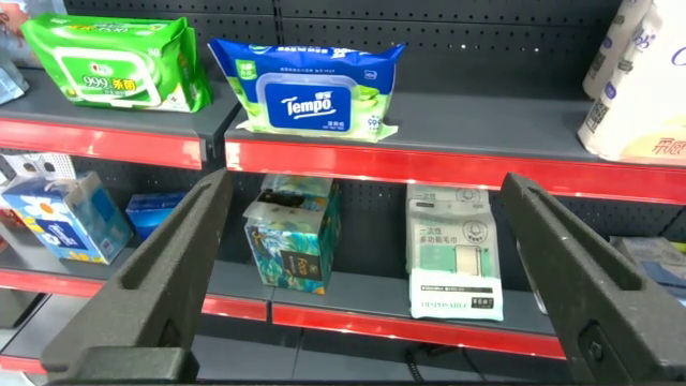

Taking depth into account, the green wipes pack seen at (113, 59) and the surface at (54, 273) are 0.57 m apart.
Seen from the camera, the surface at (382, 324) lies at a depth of 0.67 m.
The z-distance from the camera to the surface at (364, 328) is 0.68 m.
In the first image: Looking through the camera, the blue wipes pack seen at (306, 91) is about 0.38 m away.
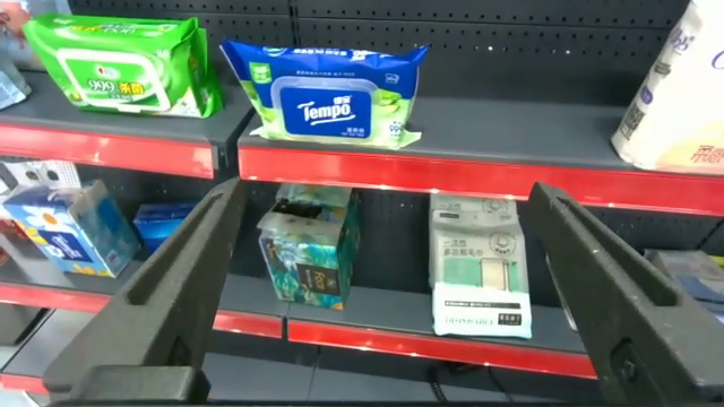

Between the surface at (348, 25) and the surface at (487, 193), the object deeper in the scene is the surface at (348, 25).
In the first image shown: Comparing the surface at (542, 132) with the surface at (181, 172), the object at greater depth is the surface at (181, 172).
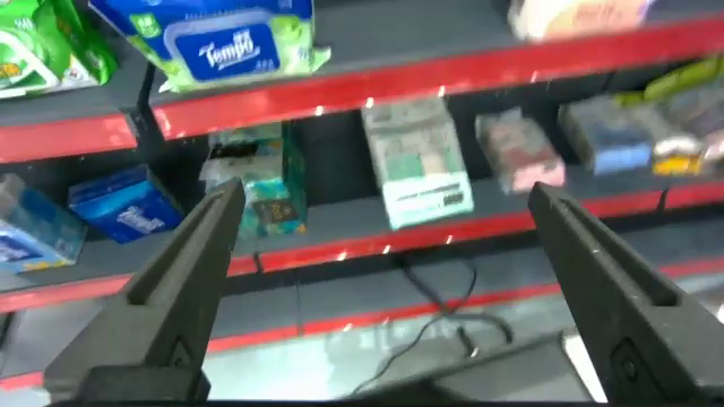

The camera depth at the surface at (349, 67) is 0.42 m.
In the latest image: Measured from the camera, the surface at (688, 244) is 1.11 m away.
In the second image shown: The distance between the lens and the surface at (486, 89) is 0.54 m.
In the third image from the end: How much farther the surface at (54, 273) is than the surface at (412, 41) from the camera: 0.13 m.
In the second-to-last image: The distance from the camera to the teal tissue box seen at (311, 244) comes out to 0.59 m.
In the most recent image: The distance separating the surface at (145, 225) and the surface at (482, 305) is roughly 0.91 m.
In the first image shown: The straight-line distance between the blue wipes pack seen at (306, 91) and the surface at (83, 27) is 0.29 m.
